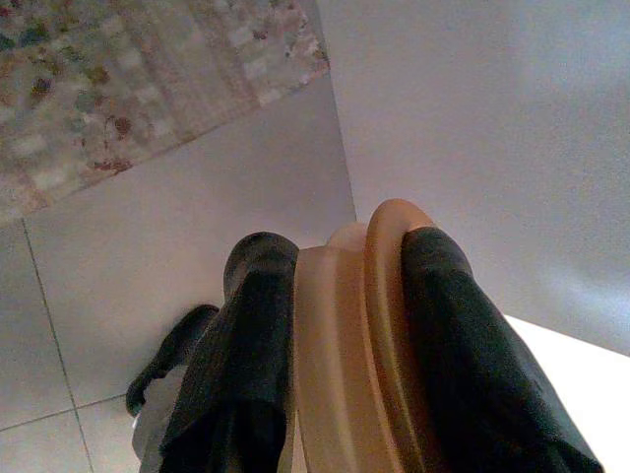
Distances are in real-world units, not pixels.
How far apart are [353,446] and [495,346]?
0.027m

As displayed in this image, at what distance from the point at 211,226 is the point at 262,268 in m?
0.548

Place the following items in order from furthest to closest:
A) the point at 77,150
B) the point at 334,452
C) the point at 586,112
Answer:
the point at 77,150
the point at 586,112
the point at 334,452

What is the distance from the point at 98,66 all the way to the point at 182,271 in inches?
12.16

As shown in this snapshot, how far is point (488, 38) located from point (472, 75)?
0.031m

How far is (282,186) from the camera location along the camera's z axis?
2.047 ft

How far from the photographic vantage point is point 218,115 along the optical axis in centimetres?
59.3

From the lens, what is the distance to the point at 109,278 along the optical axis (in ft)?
1.906

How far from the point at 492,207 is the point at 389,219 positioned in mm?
289

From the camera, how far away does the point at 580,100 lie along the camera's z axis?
0.252 m

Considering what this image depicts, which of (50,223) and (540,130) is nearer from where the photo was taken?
(540,130)

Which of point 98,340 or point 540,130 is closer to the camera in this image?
point 540,130

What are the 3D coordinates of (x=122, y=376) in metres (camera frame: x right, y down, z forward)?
(-0.293, 0.209, 0.595)

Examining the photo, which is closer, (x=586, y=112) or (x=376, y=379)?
(x=376, y=379)

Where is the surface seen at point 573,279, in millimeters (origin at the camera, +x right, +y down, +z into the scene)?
(184, 31, 288)

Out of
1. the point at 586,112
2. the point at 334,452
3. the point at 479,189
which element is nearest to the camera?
the point at 334,452

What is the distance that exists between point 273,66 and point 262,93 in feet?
0.142

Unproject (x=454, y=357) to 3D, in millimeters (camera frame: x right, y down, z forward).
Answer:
(21, 18, 61)

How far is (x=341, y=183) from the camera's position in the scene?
25.34 inches

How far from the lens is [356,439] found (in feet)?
0.207

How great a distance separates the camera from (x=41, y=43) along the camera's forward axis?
1.742 feet

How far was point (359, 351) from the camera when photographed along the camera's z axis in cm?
6.9

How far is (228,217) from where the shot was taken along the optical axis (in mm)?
611
